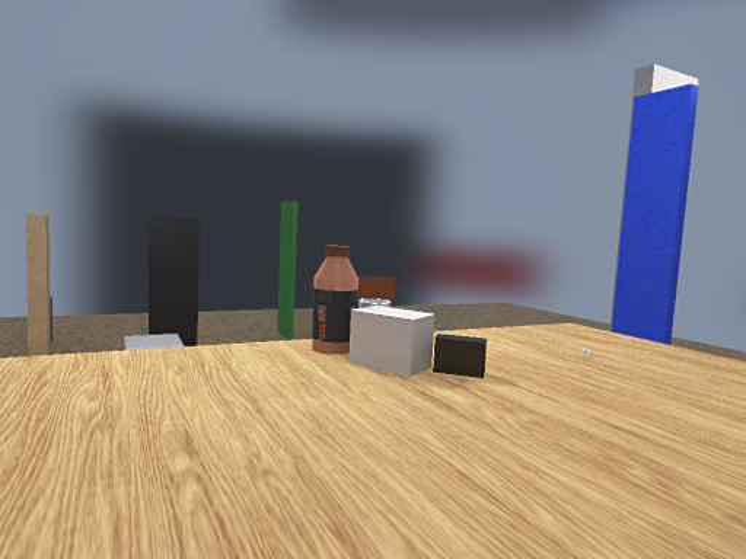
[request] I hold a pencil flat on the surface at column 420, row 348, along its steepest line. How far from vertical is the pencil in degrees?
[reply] 0°
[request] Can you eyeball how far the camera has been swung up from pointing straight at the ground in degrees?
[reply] 85°
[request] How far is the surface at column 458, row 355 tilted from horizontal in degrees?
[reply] 90°
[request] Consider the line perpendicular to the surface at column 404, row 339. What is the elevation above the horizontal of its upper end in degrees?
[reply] 0°
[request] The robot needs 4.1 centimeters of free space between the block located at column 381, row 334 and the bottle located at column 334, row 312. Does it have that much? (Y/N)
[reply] N
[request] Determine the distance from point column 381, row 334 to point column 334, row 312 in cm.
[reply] 8.1 centimeters
